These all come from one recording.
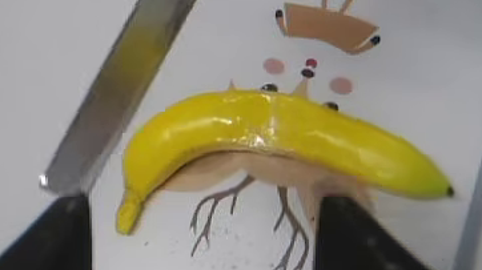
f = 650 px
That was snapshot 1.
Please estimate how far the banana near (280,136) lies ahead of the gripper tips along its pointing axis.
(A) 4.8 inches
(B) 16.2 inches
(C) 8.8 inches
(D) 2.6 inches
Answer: C
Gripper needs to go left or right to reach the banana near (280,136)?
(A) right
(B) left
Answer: A
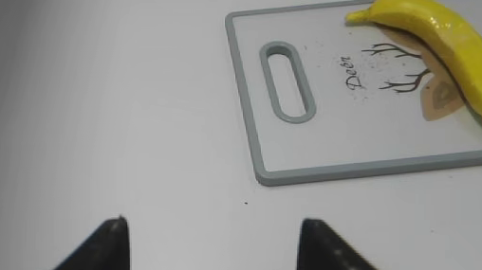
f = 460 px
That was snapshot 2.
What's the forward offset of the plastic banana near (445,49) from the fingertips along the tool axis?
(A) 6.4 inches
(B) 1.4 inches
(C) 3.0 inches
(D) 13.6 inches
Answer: D
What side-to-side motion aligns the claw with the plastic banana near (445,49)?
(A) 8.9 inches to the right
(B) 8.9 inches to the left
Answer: A
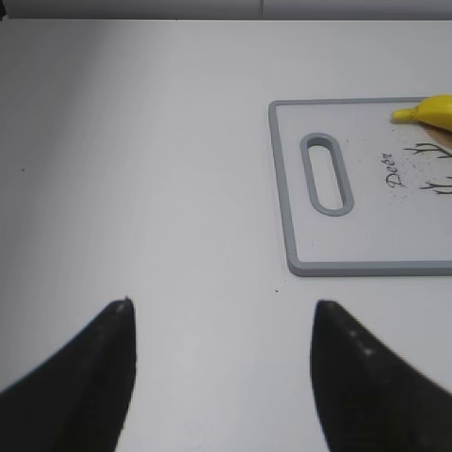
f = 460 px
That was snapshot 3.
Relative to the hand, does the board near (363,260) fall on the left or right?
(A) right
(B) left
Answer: A
